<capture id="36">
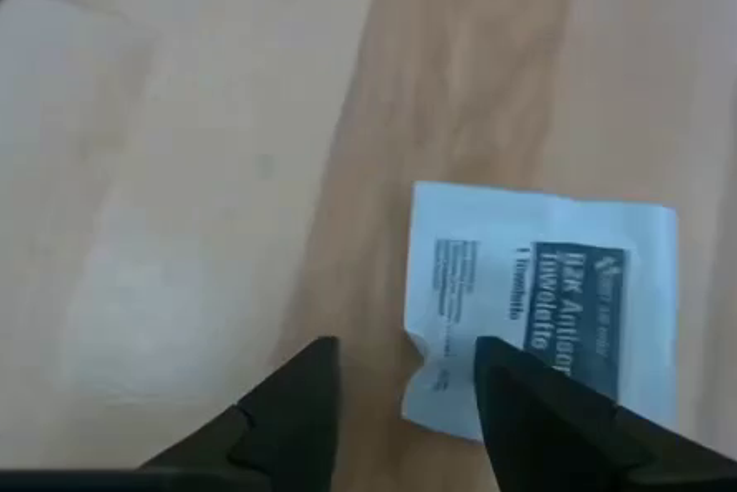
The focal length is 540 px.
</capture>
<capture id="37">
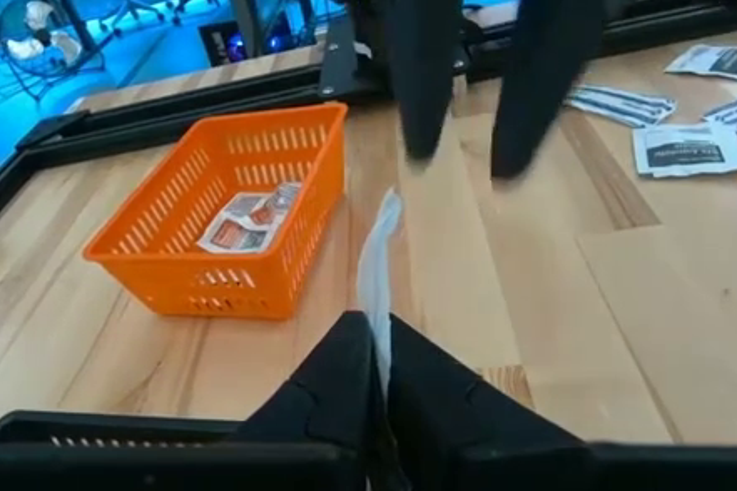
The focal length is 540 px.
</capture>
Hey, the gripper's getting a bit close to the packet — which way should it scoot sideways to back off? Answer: right
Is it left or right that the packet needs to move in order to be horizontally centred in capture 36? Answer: left
